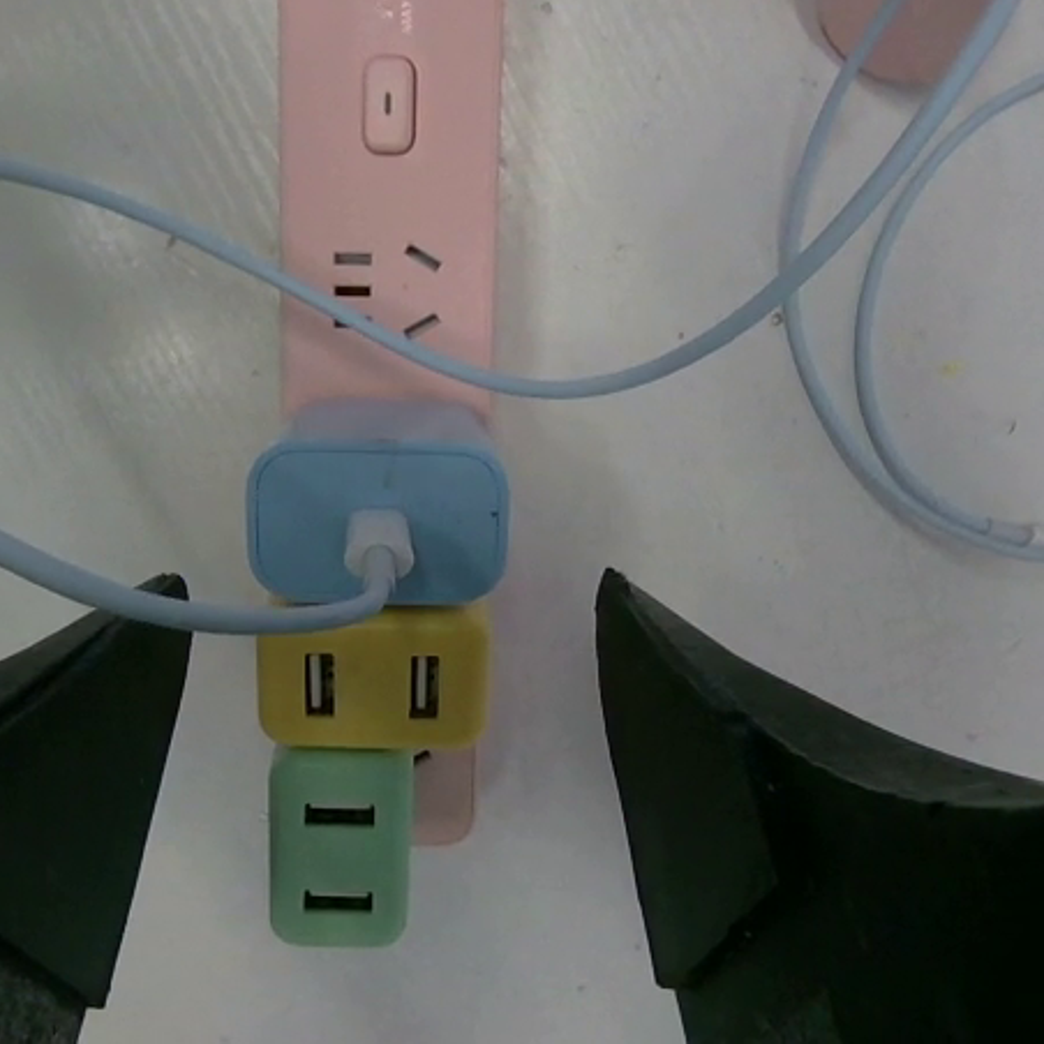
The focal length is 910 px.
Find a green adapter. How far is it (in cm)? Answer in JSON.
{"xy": [340, 853], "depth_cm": 16.2}
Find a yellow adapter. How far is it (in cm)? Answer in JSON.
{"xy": [373, 680], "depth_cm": 15.4}
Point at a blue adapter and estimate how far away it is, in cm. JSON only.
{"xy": [303, 513], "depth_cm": 14.8}
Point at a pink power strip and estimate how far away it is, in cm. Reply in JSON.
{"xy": [389, 167], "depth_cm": 17.9}
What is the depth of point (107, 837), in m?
0.11
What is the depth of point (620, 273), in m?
0.21
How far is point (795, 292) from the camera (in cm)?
21.0
